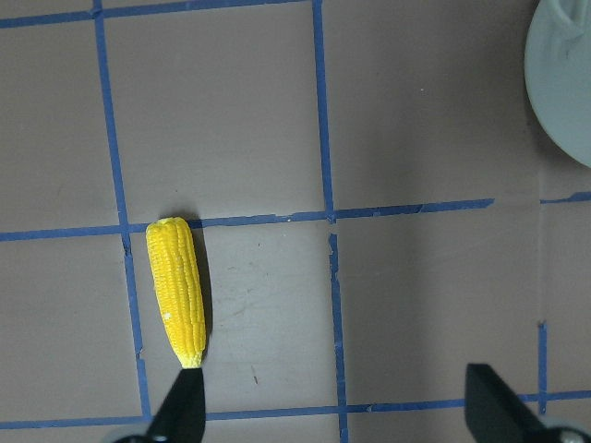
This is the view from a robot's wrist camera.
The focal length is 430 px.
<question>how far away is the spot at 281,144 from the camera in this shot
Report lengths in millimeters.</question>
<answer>489 millimeters</answer>
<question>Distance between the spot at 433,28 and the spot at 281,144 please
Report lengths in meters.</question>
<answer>0.208 meters</answer>
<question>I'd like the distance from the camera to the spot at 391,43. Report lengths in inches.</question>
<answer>18.5 inches</answer>
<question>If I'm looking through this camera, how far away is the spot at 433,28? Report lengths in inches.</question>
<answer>18.3 inches</answer>
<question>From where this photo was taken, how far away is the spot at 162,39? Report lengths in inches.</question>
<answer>18.7 inches</answer>
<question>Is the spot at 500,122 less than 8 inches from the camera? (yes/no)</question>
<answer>no</answer>
